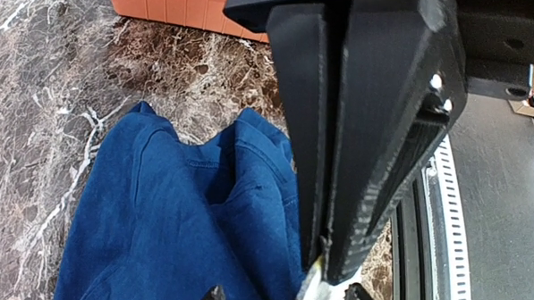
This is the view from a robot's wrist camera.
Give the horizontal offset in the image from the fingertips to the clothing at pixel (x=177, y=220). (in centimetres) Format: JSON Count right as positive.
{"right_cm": -7.8}
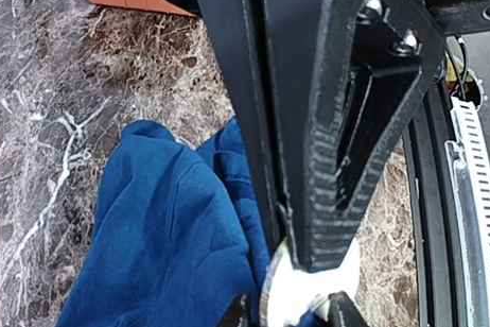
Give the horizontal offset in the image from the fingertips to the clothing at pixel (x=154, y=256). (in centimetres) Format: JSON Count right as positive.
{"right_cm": -9.0}
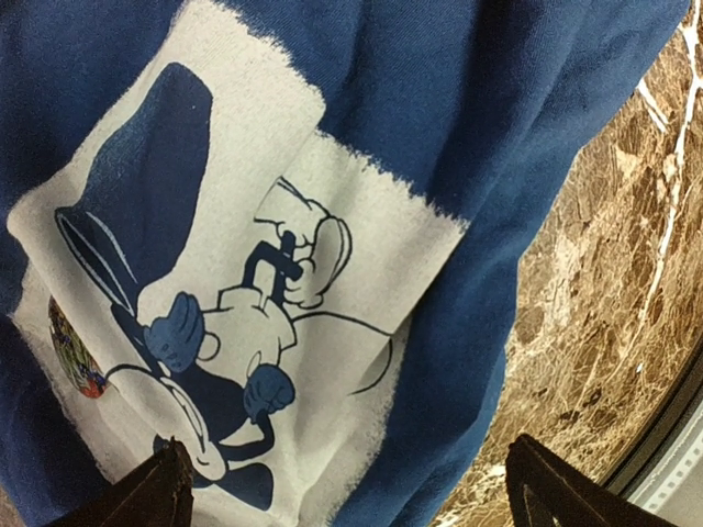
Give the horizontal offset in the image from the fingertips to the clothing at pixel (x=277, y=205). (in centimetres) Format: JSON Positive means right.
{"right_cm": -2.0}
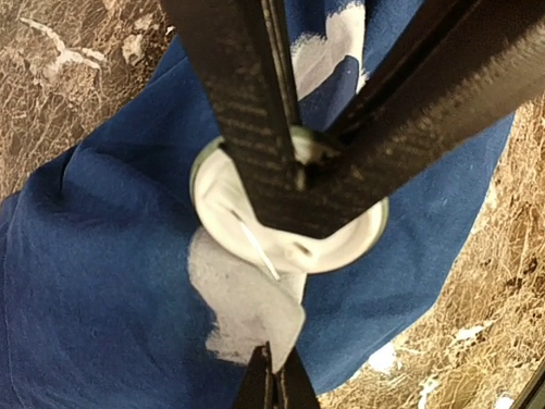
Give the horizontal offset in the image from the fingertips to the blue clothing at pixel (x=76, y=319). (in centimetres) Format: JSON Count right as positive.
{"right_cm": -6.9}
